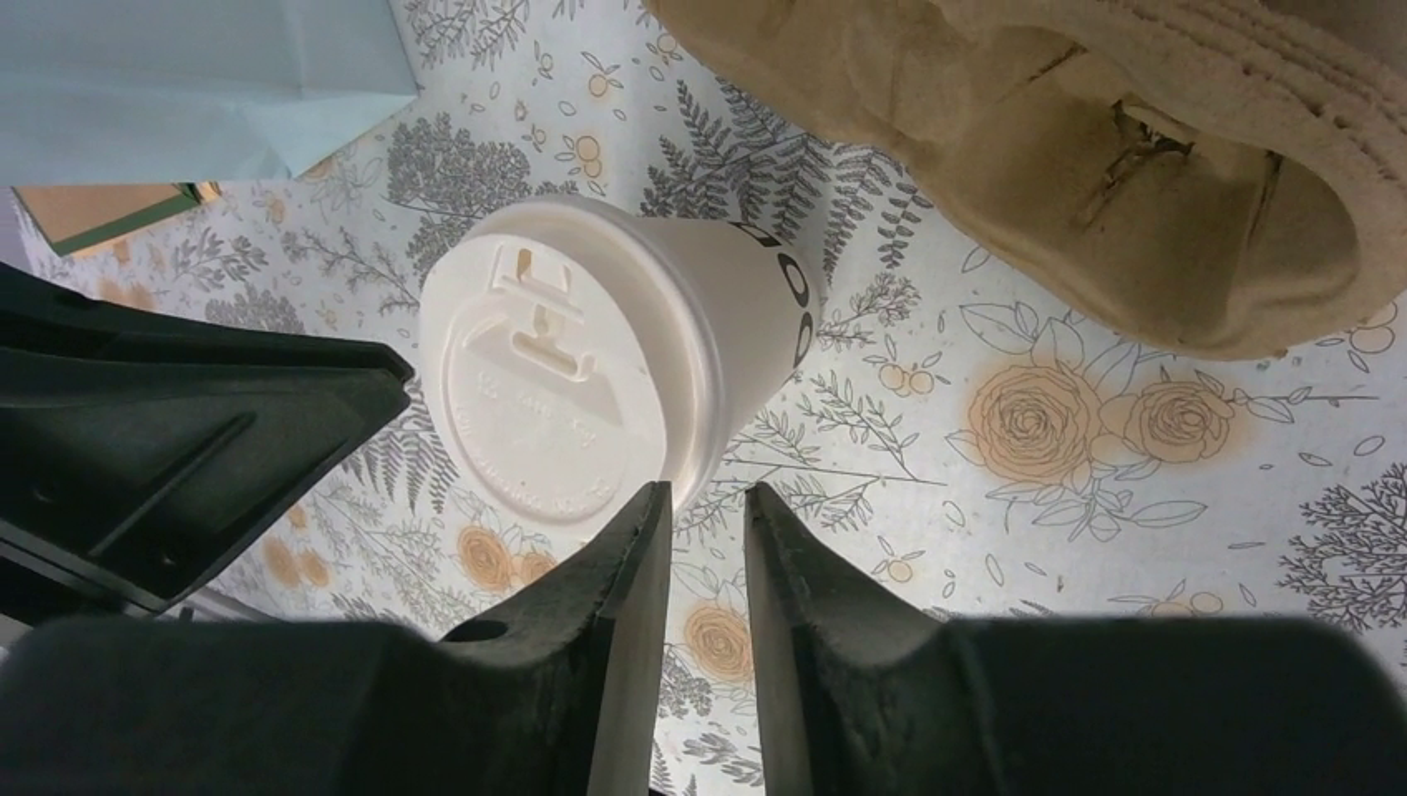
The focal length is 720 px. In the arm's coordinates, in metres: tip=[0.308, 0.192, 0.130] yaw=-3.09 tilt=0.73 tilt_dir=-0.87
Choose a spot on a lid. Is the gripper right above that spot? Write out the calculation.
Lid: pixel (540, 385)
Where the gripper would land: (882, 359)
Offset right in the image ≈ -0.051 m
Offset up in the image ≈ 0.015 m, after correcting for the viewing angle (in raw pixels, the point is below the landing spot)
Image right, in the arm's axes = (cos(yaw), sin(yaw)) = (cos(-3.09), sin(-3.09)) = (-0.999, -0.052)
Image up, in the arm's axes = (-sin(yaw), cos(yaw)) = (0.052, -0.999)
Move = offset right × image right + offset up × image up = -0.051 × (-0.999, -0.052) + 0.015 × (0.052, -0.999) = (0.052, -0.012) m
Target = tip + move = (0.308, 0.192) + (0.052, -0.012) = (0.360, 0.180) m
Length of the move = √(0.052² + (-0.012)²) = 0.053 m
Lined up (within 0.02 m)? 0.053 ≥ 0.02, so no
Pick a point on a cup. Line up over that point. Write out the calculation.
Cup: pixel (618, 327)
Where the gripper would land: (882, 359)
Offset right in the image ≈ -0.024 m
Offset up in the image ≈ 0.031 m
Image right, in the arm's axes = (cos(yaw), sin(yaw)) = (cos(-3.09), sin(-3.09)) = (-0.999, -0.052)
Image up, in the arm's axes = (-sin(yaw), cos(yaw)) = (0.052, -0.999)
Move = offset right × image right + offset up × image up = -0.024 × (-0.999, -0.052) + 0.031 × (0.052, -0.999) = (0.026, -0.030) m
Target = tip + move = (0.308, 0.192) + (0.026, -0.030) = (0.334, 0.162) m
Length of the move = √(0.026² + (-0.030)²) = 0.040 m
Lined up already (within 0.02 m)? 0.040 ≥ 0.02, so no
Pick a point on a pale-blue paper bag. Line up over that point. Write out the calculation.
Pale-blue paper bag: pixel (158, 90)
Where the gripper would land: (882, 359)
Offset right in the image ≈ -0.224 m
Offset up in the image ≈ 0.094 m
Image right, in the arm's axes = (cos(yaw), sin(yaw)) = (cos(-3.09), sin(-3.09)) = (-0.999, -0.052)
Image up, in the arm's axes = (-sin(yaw), cos(yaw)) = (0.052, -0.999)
Move = offset right × image right + offset up × image up = -0.224 × (-0.999, -0.052) + 0.094 × (0.052, -0.999) = (0.229, -0.082) m
Target = tip + move = (0.308, 0.192) + (0.229, -0.082) = (0.537, 0.110) m
Length of the move = √(0.229² + (-0.082)²) = 0.243 m
Lined up already (within 0.02 m)? 0.243 ≥ 0.02, so no
